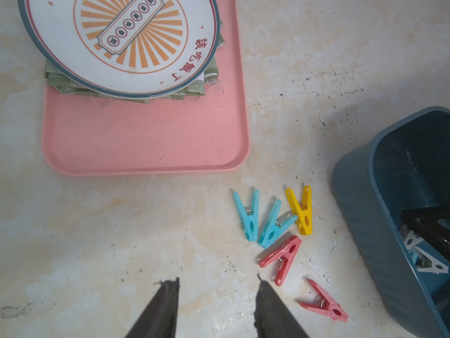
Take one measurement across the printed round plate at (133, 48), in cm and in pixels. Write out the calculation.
Actual span ≈ 17.2 cm
Edge pixels: (39, 49), (215, 49)
Span in the image = 215 - 39 = 176 px
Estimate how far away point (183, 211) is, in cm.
21.0
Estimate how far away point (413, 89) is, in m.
0.299
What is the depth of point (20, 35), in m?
0.211
